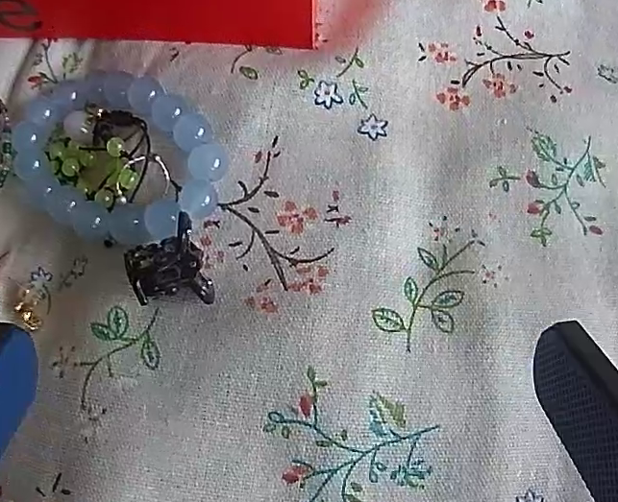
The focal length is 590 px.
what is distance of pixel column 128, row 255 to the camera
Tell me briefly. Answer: 17 centimeters, roughly.
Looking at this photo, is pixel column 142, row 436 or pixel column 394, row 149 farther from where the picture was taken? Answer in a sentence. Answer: It would be pixel column 394, row 149.
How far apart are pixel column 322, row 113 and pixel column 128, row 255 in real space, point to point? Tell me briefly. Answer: About 8 centimeters.
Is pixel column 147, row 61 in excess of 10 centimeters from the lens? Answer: Yes.
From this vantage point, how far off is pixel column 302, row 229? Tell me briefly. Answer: Somewhere near 18 centimeters.
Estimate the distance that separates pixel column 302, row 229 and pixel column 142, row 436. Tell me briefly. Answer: roughly 8 centimeters
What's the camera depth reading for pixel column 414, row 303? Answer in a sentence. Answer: The depth is 17 centimeters.
